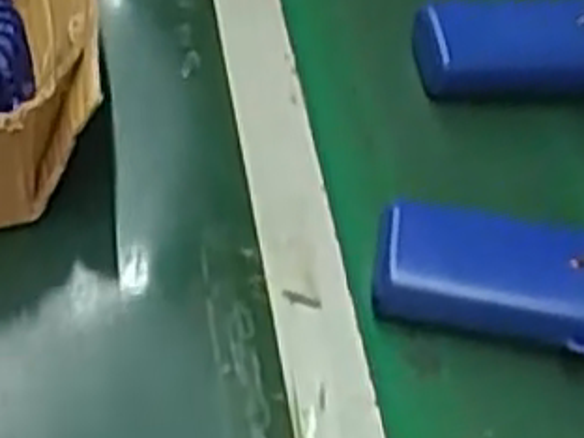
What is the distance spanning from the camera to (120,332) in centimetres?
41.7

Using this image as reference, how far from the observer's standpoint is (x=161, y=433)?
389 mm

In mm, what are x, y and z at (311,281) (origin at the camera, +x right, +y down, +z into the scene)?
(6, 22, 444)

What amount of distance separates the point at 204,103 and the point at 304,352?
0.120 metres

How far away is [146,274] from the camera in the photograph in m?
0.433

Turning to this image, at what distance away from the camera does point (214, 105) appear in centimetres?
48.7

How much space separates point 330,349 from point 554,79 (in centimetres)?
16.8

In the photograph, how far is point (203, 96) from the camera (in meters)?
0.493

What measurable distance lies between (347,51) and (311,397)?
60.0 cm

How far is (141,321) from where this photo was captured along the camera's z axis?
1.374ft

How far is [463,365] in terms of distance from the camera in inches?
17.40

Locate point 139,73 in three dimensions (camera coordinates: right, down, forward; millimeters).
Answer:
(-65, -62, 505)

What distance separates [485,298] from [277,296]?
7.1 centimetres

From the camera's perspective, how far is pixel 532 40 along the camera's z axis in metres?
0.528

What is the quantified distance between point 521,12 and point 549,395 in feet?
0.571

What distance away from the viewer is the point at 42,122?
1.326 ft

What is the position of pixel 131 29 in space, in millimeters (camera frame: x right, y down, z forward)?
(-70, -84, 519)
